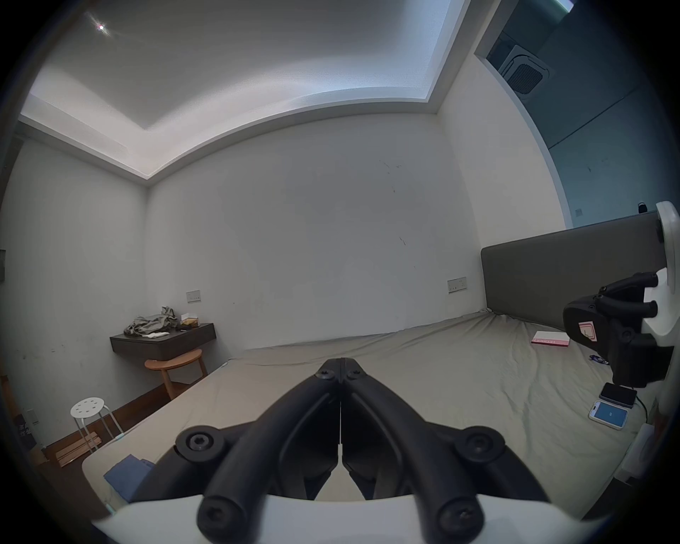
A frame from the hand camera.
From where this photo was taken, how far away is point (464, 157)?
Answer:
It's roughly 1.30 m from the lens.
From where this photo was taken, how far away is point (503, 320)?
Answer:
It's roughly 1.02 m from the lens.
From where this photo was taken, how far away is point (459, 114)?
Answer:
It's roughly 1.12 m from the lens.
